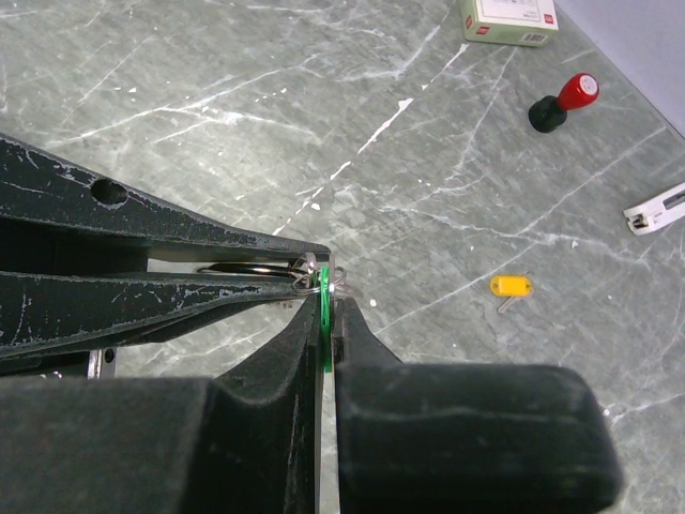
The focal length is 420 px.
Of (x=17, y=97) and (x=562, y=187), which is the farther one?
(x=562, y=187)

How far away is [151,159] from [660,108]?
0.670 metres

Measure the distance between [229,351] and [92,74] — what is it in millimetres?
289

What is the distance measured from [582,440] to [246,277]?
12.6cm

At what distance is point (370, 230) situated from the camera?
43.5 cm

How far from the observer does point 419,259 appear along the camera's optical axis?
0.444 metres

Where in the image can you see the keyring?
[252, 270]

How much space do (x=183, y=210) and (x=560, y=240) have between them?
472mm

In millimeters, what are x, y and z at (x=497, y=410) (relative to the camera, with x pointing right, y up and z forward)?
(13, -14, 36)

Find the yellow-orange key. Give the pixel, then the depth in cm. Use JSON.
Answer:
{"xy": [511, 288], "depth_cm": 46.0}

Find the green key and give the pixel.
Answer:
(325,300)

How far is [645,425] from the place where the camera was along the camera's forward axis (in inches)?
18.95

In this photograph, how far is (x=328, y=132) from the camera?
444 mm

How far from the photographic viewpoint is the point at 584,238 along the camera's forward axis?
20.00 inches

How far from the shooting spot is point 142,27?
0.412 metres

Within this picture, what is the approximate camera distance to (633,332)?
501 mm

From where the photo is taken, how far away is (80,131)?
0.379 meters

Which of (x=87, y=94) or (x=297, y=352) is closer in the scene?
(x=297, y=352)

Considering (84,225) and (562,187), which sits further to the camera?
(562,187)

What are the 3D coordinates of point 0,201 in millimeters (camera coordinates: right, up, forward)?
(-83, 12, 99)
